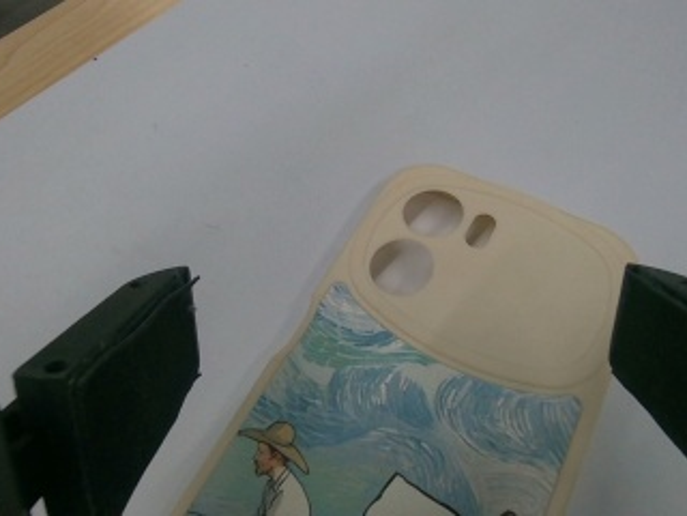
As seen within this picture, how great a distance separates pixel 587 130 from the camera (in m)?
0.166

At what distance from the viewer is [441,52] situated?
0.193 metres

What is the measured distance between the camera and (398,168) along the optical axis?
168mm

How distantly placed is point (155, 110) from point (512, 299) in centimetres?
16.0

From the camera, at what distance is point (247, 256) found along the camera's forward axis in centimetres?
15.8

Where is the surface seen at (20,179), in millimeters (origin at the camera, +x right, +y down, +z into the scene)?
(-128, -31, 187)

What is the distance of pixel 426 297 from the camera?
0.130 metres

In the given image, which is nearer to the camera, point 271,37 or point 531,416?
point 531,416

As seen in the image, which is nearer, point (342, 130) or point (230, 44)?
point (342, 130)

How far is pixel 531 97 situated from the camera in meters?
0.176

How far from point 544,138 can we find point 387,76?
0.067m

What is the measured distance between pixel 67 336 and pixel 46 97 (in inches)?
7.31

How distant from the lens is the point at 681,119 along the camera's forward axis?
0.538 feet

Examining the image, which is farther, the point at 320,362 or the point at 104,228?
the point at 104,228

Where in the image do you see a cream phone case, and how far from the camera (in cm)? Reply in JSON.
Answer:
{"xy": [477, 355], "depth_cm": 12.1}

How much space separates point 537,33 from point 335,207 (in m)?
0.117

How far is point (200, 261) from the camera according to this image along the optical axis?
0.160 metres

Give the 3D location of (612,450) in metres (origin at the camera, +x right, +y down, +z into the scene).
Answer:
(0.070, 0.050, 0.119)
